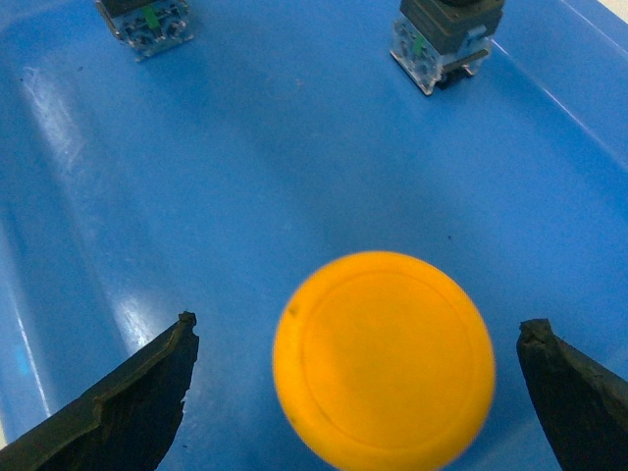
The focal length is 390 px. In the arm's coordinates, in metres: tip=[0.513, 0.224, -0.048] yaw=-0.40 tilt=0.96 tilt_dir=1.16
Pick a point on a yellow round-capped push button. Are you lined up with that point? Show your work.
Yellow round-capped push button: at (384, 358)
Going straight down, the gripper lands at: (353, 333)
Offset right in the picture ≈ 0.002 m
Offset up in the picture ≈ -0.011 m
Picture right, in the arm's axes = (cos(yaw), sin(yaw)) = (cos(-0.40), sin(-0.40)) = (0.921, -0.389)
Picture up, in the arm's axes = (-sin(yaw), cos(yaw)) = (0.389, 0.921)
Move = offset right × picture right + offset up × picture up = 0.002 × (0.921, -0.389) + (-0.011) × (0.389, 0.921) = (-0.002, -0.011) m
Target = tip + move = (0.513, 0.224) + (-0.002, -0.011) = (0.511, 0.213) m
Distance to move = √((-0.002)² + (-0.011)²) = 0.011 m
Lined up (within 0.02 m)? 0.011 < 0.02, so yes
